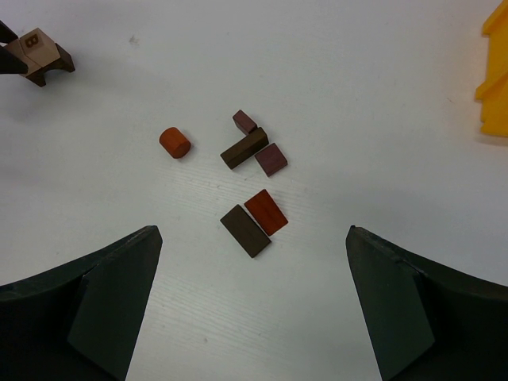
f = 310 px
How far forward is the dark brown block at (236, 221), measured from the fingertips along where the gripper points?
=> 130 mm ahead.
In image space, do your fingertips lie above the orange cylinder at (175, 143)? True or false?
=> False.
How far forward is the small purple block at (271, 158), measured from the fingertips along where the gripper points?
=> 193 mm ahead.
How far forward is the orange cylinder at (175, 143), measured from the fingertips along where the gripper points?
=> 210 mm ahead.
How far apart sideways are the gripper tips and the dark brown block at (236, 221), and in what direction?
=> About 18 mm left, I think.
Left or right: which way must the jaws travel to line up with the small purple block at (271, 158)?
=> The answer is right.
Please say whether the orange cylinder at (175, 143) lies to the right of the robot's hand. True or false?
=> False.
